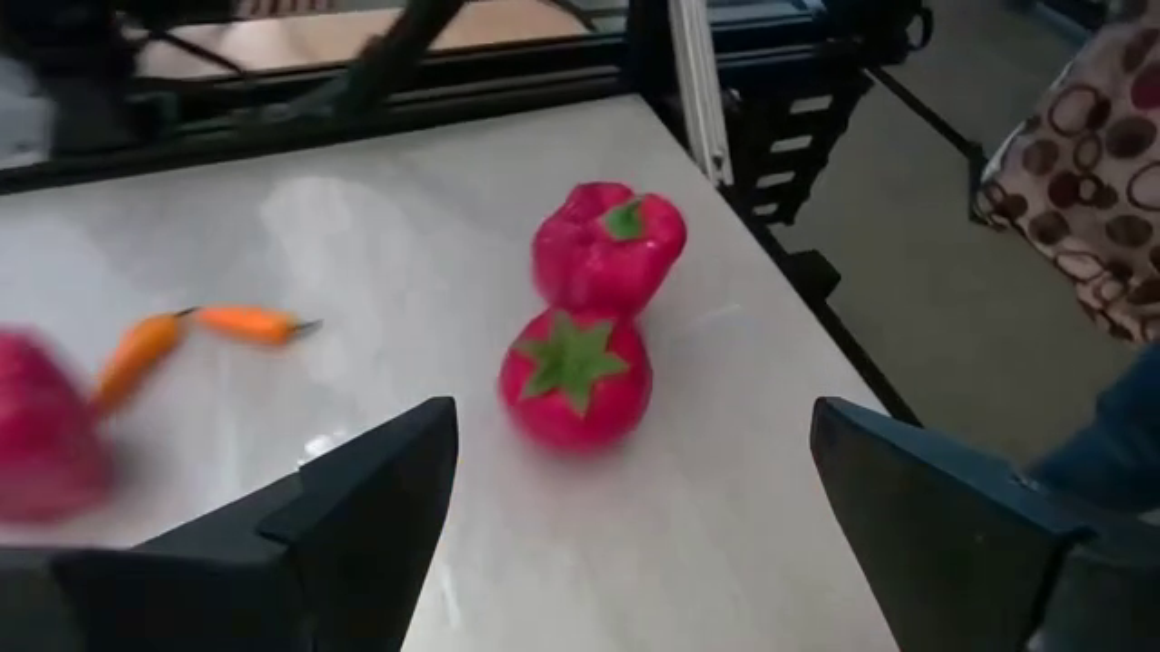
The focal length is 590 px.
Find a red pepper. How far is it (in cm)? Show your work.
Position in the image: (609, 238)
Opposite edges: (539, 229), (668, 270)
Apparent span = sqrt((668 - 539)**2 + (270 - 229)**2) = 135 px
Actual span ~ 6.4 cm
Depth = focal length * actual span / apparent span = 590 * 6.4 / 135 = 28.0 cm
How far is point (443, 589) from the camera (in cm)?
24.0
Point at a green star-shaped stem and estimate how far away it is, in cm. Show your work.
Position in the image: (573, 361)
Opposite edges: (524, 354), (617, 372)
Apparent span = sqrt((617 - 524)**2 + (372 - 354)**2) = 95 px
Actual span ~ 3.9 cm
Depth = focal length * actual span / apparent span = 590 * 3.9 / 95 = 24.2 cm
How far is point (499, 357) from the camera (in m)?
0.309
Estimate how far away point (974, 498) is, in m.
0.070
